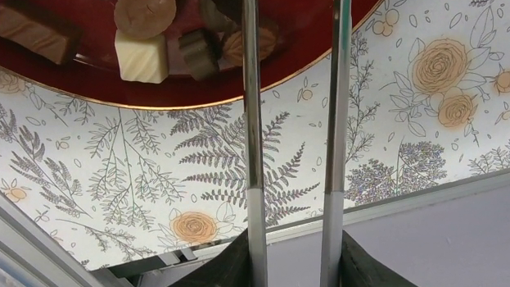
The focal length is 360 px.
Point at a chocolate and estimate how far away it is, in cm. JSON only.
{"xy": [29, 25], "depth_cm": 18.6}
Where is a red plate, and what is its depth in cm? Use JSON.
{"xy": [297, 7], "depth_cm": 20.7}
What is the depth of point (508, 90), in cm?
25.9
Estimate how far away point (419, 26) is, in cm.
22.4
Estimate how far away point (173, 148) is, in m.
0.265
